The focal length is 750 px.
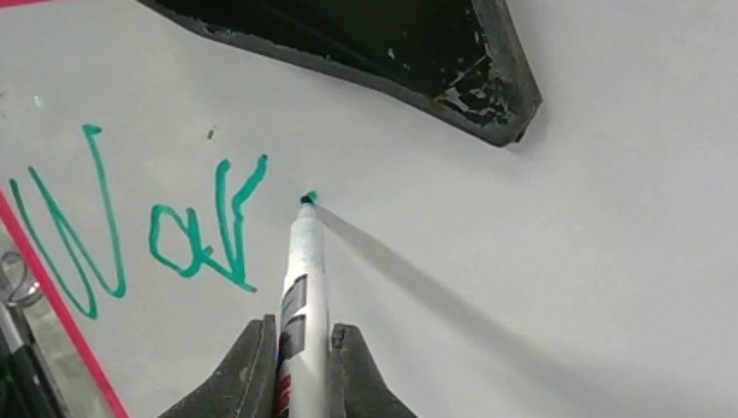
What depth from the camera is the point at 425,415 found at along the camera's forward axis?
22.4 centimetres

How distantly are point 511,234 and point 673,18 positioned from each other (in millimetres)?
60

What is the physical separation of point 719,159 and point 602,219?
0.03m

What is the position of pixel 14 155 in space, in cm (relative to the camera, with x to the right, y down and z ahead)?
(-10.3, -1.5, 21.3)

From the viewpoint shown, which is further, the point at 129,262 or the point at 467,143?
the point at 129,262

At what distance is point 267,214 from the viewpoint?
19.6cm

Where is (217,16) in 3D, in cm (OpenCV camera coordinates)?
(-2.9, -3.7, 14.5)

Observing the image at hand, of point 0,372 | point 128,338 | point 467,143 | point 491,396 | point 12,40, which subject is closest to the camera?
point 467,143

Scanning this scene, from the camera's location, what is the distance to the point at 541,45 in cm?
15.1

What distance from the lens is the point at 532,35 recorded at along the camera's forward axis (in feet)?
0.49

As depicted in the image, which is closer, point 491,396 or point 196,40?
point 196,40

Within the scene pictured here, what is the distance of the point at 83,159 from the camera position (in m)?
0.20

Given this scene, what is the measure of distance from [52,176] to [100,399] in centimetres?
26.9

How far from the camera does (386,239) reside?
0.19m

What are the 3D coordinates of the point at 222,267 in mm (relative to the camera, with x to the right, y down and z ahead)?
(-42, 17, 214)

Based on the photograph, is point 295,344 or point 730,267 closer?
point 295,344

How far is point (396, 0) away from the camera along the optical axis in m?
0.14

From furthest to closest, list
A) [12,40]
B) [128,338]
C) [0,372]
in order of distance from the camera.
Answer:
[0,372]
[128,338]
[12,40]

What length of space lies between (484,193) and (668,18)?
0.05 m

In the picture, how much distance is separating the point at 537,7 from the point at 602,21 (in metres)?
0.01

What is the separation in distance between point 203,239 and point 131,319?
53 millimetres

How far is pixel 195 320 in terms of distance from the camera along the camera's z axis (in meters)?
0.23

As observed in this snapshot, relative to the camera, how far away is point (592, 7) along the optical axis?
14.4cm
